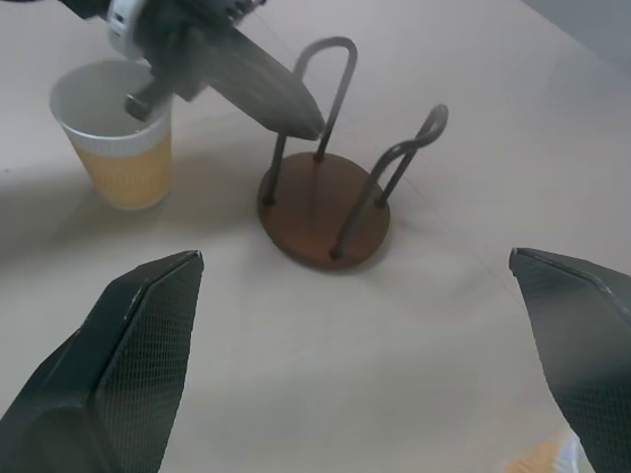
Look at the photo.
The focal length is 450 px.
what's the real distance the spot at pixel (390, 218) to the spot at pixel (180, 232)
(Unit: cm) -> Best guess: 16.5cm.
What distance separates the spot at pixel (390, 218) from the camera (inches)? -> 14.6in or so.
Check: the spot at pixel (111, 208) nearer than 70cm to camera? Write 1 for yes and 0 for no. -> 1
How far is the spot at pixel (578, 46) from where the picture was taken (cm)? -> Its depth is about 61.7cm.
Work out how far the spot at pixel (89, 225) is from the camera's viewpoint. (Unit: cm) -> The spot at pixel (89, 225) sits about 31.4cm away.
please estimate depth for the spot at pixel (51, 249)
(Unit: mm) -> Somewhere near 300mm.
